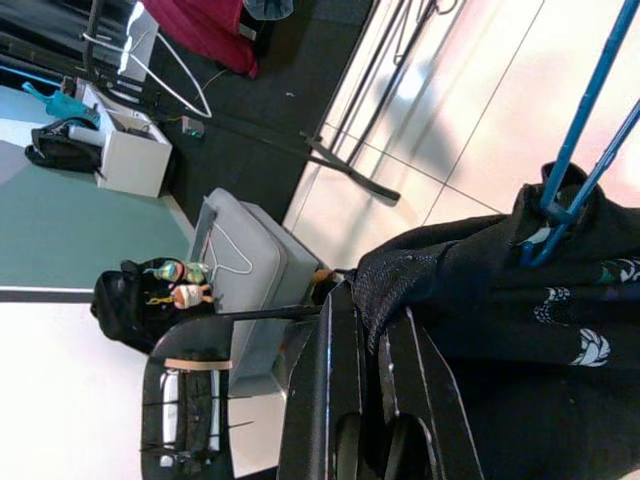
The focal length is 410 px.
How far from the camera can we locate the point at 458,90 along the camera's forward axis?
1103 millimetres

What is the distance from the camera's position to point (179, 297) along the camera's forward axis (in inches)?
45.50

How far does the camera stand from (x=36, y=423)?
96.9 cm

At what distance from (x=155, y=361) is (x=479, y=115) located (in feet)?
3.220

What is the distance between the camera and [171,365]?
0.822 m

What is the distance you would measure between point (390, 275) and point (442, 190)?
42.56 inches

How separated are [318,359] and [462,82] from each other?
1177mm

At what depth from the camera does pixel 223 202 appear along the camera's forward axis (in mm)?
1323

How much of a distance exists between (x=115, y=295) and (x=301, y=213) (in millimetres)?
680

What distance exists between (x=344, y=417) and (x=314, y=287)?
1237 millimetres

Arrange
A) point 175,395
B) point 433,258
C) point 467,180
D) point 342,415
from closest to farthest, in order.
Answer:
point 342,415, point 433,258, point 175,395, point 467,180

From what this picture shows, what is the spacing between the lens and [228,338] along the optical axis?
0.884 metres

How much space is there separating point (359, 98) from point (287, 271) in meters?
0.642

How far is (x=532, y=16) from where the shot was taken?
981mm

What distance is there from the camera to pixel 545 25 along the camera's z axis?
96.0 centimetres

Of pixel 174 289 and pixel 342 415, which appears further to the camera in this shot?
pixel 174 289

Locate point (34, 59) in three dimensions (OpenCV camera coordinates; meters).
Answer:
(-0.564, -0.351, 0.786)

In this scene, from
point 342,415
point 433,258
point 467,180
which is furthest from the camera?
point 467,180

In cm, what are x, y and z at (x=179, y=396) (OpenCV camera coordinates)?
(-28.5, 31.5, 80.2)

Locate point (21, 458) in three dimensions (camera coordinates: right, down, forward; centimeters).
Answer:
(-67.4, 49.3, 90.3)

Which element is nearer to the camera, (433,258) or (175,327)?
(433,258)

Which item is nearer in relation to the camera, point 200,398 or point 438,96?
point 200,398

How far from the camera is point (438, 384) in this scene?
0.235 feet
